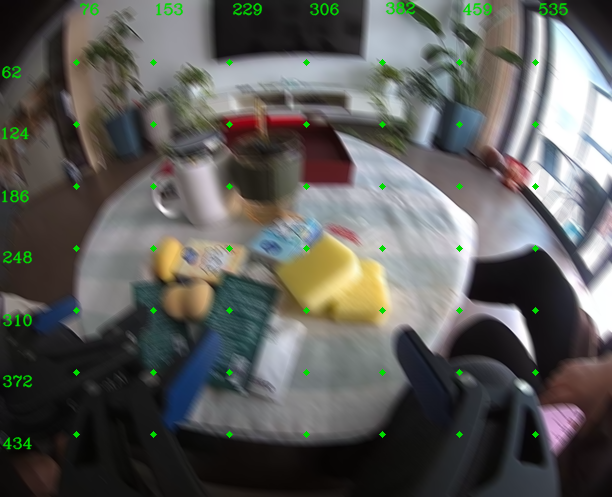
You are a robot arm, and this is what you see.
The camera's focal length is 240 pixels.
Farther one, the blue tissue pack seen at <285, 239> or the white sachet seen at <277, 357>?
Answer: blue tissue pack
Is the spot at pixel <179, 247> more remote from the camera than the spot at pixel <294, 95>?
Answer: No.
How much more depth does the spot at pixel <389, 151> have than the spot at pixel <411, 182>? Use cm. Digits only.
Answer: 118.3
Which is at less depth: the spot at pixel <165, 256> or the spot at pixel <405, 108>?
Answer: spot at pixel <165, 256>
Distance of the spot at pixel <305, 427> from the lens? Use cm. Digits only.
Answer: 15.3
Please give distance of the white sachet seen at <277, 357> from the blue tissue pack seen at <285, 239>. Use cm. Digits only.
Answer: 12.7
